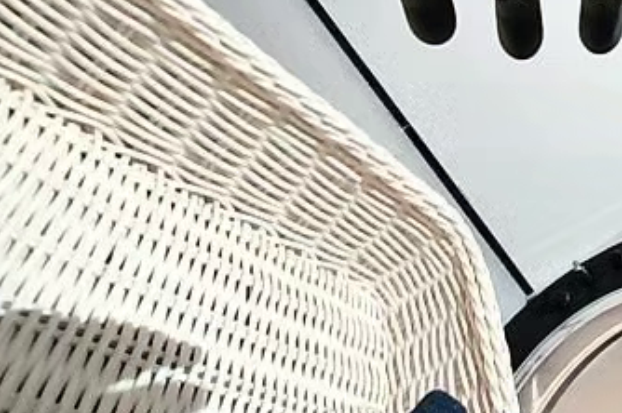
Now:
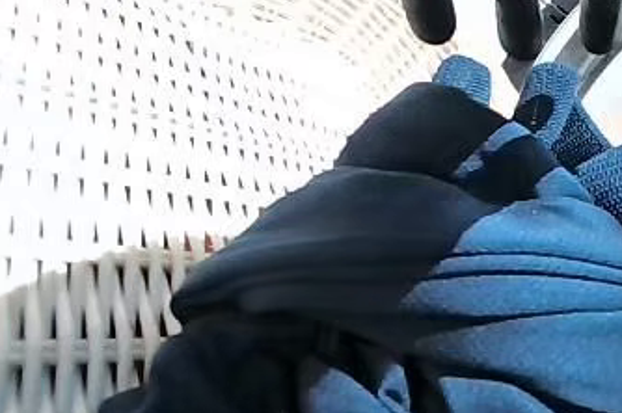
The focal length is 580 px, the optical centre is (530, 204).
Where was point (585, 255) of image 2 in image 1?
out of view
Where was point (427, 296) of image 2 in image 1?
out of view
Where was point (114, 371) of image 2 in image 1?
out of view
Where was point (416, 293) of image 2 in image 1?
out of view
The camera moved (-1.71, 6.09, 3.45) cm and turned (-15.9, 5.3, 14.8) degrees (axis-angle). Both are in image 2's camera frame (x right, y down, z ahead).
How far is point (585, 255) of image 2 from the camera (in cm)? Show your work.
In image 1: out of view, so can't triangulate
Estimated depth ≈ 14.3 cm
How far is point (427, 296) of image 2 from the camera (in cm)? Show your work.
In image 1: out of view, so can't triangulate
Estimated depth ≈ 12.9 cm
